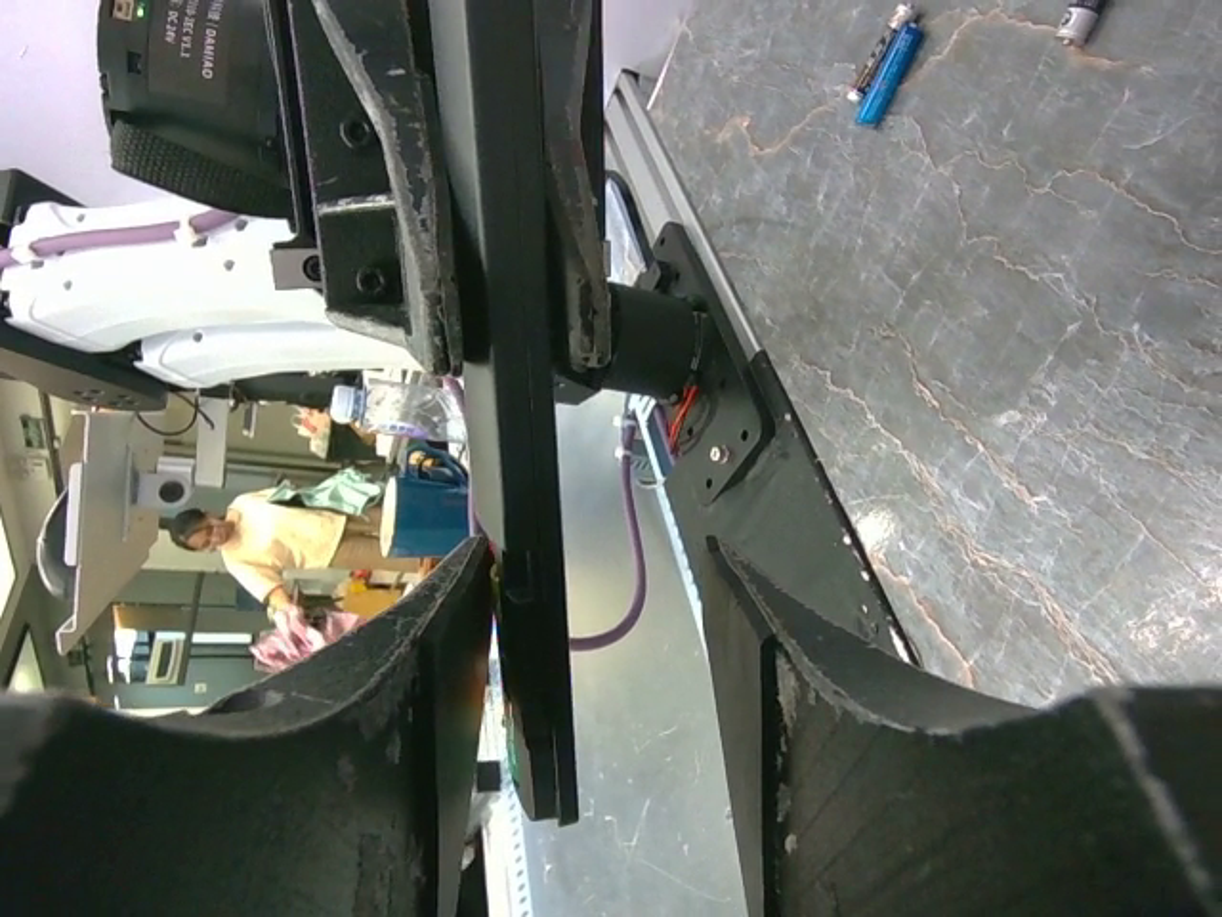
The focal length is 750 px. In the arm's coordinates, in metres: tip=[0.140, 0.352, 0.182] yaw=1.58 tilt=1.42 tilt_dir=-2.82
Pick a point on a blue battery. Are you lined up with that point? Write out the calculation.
Blue battery: at (902, 52)
Going straight down, the gripper lands at: (1123, 598)
Error right in the picture ~ -0.030 m
Error up in the picture ~ 0.240 m
Picture right, in the arm's axes = (cos(yaw), sin(yaw)) = (cos(1.58), sin(1.58)) = (-0.009, 1.000)
Picture up, in the arm's axes = (-sin(yaw), cos(yaw)) = (-1.000, -0.009)
Move = error right * picture right + error up * picture up = -0.030 * (-0.009, 1.000) + 0.240 * (-1.000, -0.009) = (-0.240, -0.032) m
Goal = tip + move = (0.140, 0.352) + (-0.240, -0.032) = (-0.100, 0.320) m
Length of the move = sqrt((-0.240)**2 + (-0.032)**2) = 0.242 m
Lined up (within 0.02 m)? 0.242 >= 0.02, so no
